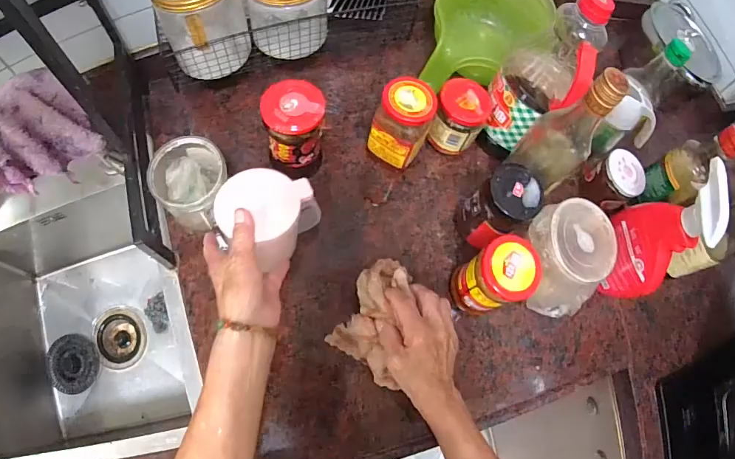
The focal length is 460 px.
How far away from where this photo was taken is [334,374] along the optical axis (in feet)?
1.641

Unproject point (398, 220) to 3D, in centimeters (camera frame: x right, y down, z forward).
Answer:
(3.9, -1.1, 57.2)

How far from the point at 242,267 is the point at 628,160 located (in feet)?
1.691

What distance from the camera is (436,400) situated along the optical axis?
1.403ft

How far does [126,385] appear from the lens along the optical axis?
2.138 ft

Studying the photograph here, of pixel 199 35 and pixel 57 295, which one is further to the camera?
pixel 57 295

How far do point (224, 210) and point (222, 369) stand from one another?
0.163 metres

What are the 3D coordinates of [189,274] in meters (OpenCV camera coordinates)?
(-0.213, 0.052, 0.517)

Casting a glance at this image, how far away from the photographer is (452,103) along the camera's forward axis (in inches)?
20.72

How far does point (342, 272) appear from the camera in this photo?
54.5 cm

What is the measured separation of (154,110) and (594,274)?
593mm

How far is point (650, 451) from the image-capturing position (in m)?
0.515

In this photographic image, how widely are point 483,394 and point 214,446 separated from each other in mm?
327

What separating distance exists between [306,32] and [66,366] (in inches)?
26.01

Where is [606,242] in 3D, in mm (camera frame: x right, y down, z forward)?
(255, 6, 436)

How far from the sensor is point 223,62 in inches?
19.60

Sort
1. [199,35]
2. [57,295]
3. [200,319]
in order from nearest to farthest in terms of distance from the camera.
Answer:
1. [199,35]
2. [200,319]
3. [57,295]

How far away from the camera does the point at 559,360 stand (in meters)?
0.542

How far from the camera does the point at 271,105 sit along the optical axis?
0.444 m

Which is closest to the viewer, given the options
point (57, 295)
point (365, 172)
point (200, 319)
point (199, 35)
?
point (199, 35)

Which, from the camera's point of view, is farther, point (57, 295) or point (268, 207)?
point (57, 295)

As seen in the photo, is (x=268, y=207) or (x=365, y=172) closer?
(x=268, y=207)

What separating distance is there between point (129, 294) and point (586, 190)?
2.472 feet
